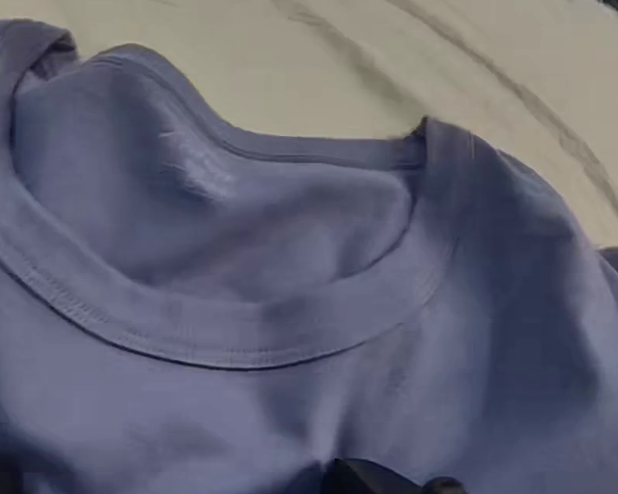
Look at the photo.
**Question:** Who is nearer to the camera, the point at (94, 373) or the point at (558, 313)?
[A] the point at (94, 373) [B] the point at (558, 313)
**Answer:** A

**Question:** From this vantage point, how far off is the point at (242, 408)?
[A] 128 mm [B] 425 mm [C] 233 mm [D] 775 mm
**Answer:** A

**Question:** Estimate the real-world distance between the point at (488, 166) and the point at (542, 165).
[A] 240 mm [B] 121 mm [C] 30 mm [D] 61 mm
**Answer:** C

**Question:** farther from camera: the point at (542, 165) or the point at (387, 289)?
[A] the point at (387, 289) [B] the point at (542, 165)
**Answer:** B

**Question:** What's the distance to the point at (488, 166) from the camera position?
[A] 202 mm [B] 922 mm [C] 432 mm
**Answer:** A

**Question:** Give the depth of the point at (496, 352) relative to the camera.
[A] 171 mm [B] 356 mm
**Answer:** A

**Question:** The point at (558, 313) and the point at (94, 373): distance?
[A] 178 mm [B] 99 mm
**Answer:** A

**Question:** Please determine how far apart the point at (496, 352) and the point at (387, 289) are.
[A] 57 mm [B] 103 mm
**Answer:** A

